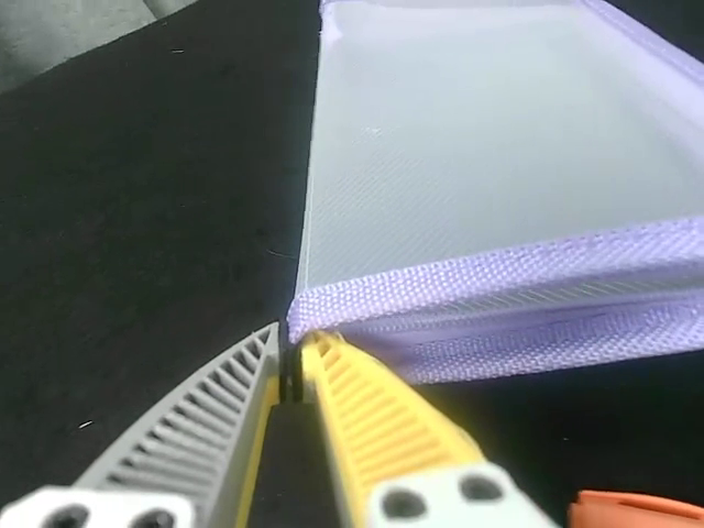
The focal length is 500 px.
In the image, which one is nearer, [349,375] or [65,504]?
[65,504]

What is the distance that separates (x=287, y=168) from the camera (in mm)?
263

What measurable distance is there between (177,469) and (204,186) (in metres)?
0.20

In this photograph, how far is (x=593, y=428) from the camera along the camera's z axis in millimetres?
164

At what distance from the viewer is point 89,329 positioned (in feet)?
0.75

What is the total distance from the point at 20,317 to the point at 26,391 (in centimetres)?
4.3

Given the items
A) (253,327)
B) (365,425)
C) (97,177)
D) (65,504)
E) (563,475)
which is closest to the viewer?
(65,504)

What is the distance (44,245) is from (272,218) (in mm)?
127

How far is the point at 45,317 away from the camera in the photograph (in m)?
0.24

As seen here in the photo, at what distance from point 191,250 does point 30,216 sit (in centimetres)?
11.4

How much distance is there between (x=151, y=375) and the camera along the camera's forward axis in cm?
20.9

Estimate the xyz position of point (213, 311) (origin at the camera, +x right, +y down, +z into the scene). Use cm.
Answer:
(-5.6, 2.4, 22.1)

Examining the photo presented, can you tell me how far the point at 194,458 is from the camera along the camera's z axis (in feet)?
0.28

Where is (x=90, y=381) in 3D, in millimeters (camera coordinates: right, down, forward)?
(-106, 52, 213)

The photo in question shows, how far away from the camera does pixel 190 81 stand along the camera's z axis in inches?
13.03

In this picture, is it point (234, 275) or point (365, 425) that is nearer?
point (365, 425)

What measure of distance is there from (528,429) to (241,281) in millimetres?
132

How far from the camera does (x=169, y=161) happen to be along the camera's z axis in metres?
0.28

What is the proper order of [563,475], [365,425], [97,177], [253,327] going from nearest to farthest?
1. [365,425]
2. [563,475]
3. [253,327]
4. [97,177]

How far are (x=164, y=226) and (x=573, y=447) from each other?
206 mm

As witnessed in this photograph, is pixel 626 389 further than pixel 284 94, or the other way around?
pixel 284 94

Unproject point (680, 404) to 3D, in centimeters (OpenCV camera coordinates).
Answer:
(11.1, 4.8, 16.3)

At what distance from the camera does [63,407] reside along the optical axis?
8.20 inches
